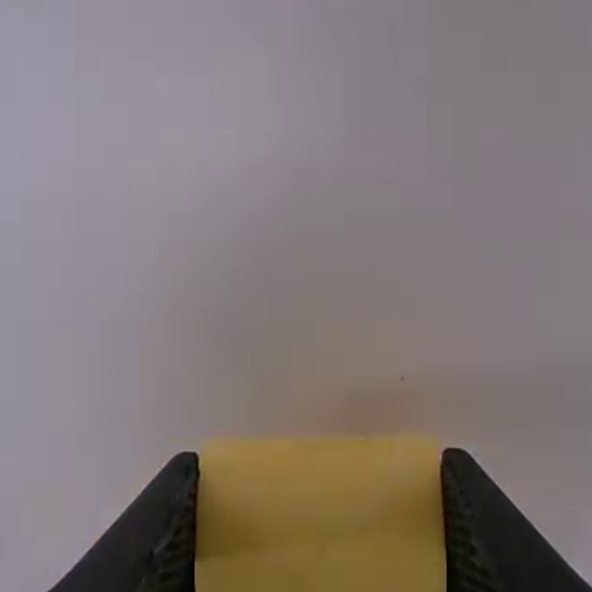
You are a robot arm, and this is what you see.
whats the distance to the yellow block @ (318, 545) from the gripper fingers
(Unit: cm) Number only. 1.3
